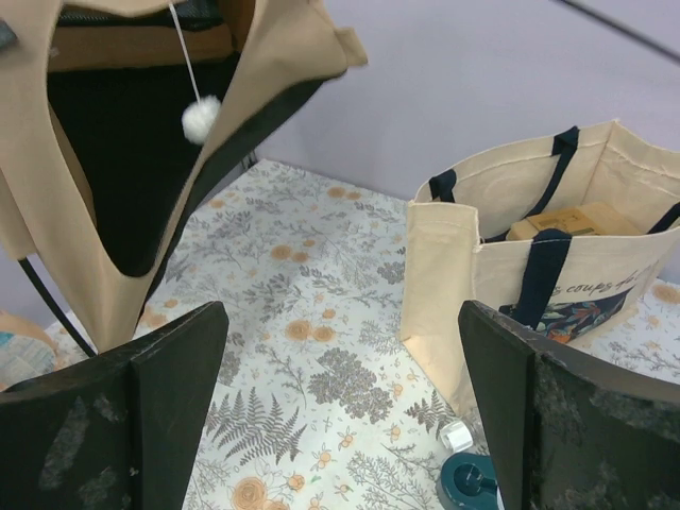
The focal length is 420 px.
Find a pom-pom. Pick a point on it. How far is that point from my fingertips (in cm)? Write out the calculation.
Where the fingertips would meet: at (339, 314), depth ≈ 14.9 cm
Pom-pom: at (199, 117), depth ≈ 35.8 cm
Ahead = object depth - fingertip depth = 35.8 - 14.9 = 20.9 cm
Right of the fingertips ≈ -12.4 cm
Down from the fingertips ≈ -14.2 cm
Total distance = sqrt(ahead^2 + right^2 + down^2) = sqrt(20.9^2 + (-12.4)^2 + (-14.2)^2) = 28.1 cm
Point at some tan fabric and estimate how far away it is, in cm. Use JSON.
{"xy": [293, 47], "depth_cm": 32.3}
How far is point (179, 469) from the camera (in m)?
0.109
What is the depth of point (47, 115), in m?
0.270
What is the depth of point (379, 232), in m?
0.795
